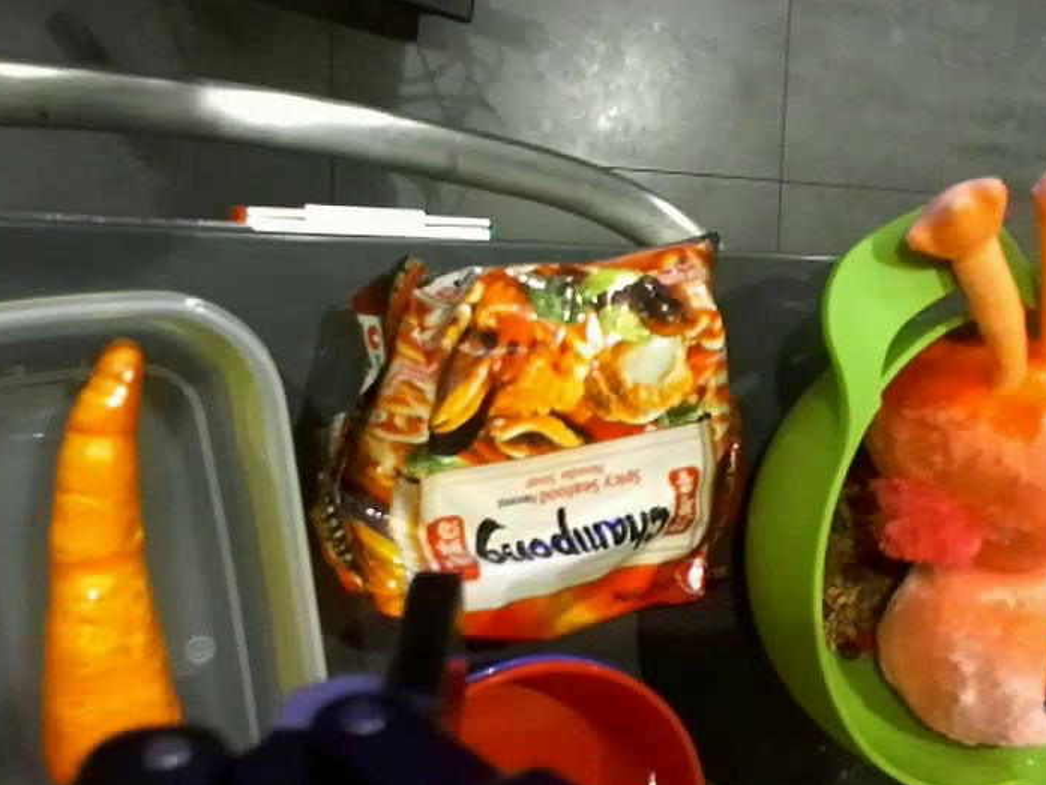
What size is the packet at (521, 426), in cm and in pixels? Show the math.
Physical span ~ 12.7 cm
Endpoints: (510, 266), (536, 639)
Span in the image = sqrt((536 - 510)**2 + (639 - 266)**2) = 374 px
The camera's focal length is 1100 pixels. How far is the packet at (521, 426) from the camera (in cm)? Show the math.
Depth = focal length * physical span / span in the image = 1100 * 12.7 / 374 = 37.4 cm
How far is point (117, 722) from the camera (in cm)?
32.4
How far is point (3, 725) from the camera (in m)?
0.345
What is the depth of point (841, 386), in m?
0.370
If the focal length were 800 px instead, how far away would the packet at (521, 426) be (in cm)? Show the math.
Depth = focal length * physical span / span in the image = 800 * 12.7 / 374 = 27.2 cm
